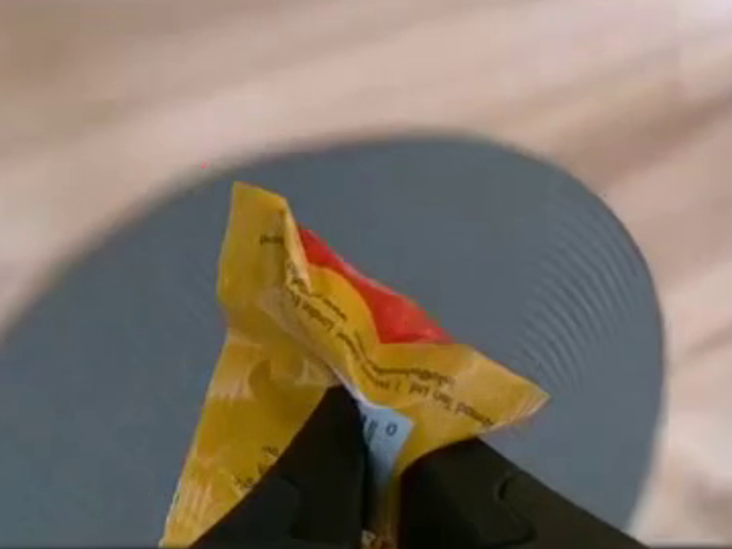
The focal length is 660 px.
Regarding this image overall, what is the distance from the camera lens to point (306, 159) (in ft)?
0.69

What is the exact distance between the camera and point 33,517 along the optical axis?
19.7 centimetres

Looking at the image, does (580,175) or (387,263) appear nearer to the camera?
(387,263)

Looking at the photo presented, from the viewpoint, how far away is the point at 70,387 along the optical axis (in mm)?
191

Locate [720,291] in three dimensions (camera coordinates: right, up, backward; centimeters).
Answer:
(18.7, -1.0, -36.2)

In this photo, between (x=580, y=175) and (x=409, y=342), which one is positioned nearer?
(x=409, y=342)

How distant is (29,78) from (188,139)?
0.04 metres

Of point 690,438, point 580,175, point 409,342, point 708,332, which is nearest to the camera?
point 409,342

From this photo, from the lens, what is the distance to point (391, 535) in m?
0.09

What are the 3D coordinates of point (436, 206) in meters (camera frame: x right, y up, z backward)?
(0.025, 0.024, -0.243)

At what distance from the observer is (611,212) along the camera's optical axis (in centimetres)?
29.3

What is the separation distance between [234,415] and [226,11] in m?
0.13

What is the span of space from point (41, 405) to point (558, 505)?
169mm

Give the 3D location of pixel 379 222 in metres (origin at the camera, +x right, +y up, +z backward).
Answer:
(0.004, 0.018, -0.232)

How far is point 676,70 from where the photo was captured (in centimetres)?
28.9

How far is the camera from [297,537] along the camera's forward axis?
59 millimetres

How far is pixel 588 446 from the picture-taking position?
13.45 inches

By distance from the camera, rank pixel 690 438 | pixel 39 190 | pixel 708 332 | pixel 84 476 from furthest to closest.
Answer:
pixel 690 438
pixel 708 332
pixel 84 476
pixel 39 190

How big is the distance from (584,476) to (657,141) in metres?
0.17

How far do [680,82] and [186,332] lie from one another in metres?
0.23

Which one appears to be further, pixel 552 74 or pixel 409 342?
pixel 552 74

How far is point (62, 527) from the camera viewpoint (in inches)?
8.00

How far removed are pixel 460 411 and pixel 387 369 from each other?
0.037ft
